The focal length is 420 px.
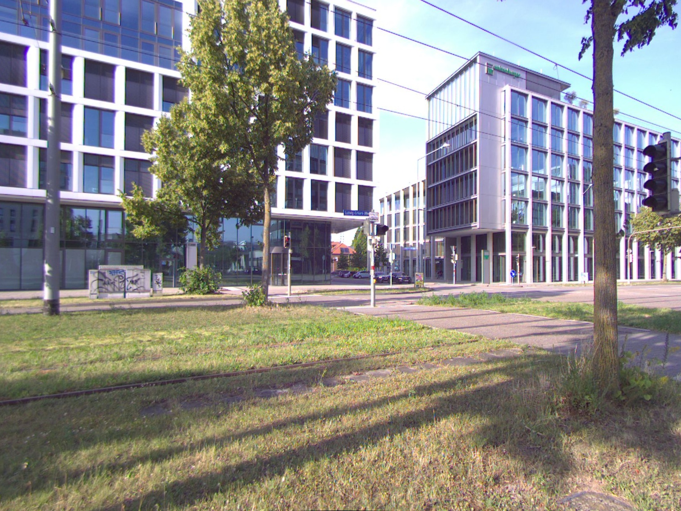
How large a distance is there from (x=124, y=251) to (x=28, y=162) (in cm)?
880

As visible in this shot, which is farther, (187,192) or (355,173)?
(355,173)

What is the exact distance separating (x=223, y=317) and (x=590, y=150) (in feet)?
29.9

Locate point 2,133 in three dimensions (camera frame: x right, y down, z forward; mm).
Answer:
(-23243, -8100, 29188)

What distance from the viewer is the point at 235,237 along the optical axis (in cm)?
3921

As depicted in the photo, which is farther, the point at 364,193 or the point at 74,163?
the point at 364,193

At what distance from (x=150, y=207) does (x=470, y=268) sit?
1966 inches

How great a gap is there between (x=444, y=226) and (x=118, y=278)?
4751cm

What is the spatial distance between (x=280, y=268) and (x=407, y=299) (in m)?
24.0

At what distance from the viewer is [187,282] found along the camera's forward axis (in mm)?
22398

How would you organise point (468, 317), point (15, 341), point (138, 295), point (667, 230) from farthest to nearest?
point (667, 230) → point (138, 295) → point (468, 317) → point (15, 341)

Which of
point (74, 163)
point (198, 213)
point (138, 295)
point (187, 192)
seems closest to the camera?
point (138, 295)

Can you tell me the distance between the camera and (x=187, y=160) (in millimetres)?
13949

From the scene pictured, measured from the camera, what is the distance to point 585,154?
4423 millimetres

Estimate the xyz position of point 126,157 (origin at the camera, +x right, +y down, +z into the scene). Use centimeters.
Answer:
(-1677, -737, 3315)

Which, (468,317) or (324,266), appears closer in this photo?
(468,317)

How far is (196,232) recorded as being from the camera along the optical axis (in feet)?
84.8

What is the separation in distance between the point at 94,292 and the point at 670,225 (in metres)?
58.9

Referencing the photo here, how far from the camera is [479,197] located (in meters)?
53.0

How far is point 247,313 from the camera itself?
11727mm

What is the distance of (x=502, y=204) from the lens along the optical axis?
5484cm

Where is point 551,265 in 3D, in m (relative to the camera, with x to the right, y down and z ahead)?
(31.15, 1.51, 61.47)

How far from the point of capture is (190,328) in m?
8.90
